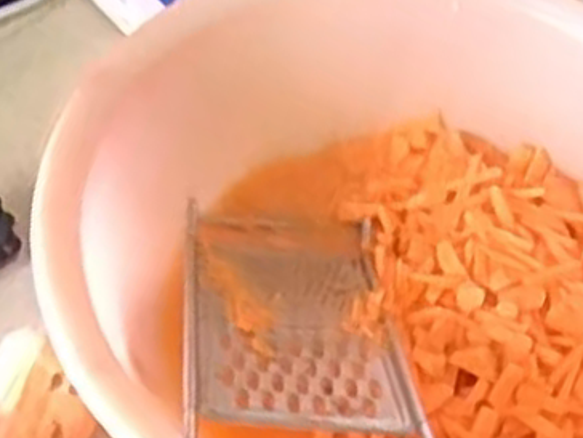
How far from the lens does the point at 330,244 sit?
0.654 m

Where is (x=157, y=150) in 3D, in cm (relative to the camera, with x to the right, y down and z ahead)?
(-7.6, -3.9, 61.7)

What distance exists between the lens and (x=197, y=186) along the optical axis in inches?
25.65

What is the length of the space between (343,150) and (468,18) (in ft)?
0.389

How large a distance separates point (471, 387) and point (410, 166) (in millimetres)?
163

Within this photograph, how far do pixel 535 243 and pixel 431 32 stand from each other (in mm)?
149

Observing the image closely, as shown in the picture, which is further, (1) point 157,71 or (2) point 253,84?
(2) point 253,84

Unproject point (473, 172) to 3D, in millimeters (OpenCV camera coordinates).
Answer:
(112, -29, 662)

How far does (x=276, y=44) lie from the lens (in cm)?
66.0

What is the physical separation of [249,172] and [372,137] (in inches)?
3.35

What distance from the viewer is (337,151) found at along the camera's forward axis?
2.309 ft

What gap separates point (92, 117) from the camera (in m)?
0.555

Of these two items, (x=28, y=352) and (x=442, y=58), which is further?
(x=442, y=58)

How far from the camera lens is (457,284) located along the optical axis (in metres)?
0.604

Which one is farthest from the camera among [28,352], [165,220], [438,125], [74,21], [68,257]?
[74,21]

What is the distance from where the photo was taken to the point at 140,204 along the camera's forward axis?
23.83 inches

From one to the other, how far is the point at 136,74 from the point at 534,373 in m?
0.269

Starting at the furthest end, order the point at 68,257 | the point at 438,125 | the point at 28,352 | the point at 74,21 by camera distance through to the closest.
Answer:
1. the point at 74,21
2. the point at 438,125
3. the point at 28,352
4. the point at 68,257

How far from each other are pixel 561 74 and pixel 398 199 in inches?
4.87

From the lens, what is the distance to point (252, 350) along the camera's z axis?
53.0 centimetres

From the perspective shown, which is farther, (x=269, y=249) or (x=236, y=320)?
(x=269, y=249)

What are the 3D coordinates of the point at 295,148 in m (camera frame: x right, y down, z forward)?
(0.003, -0.046, 0.700)

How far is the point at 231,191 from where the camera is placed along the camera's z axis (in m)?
0.677
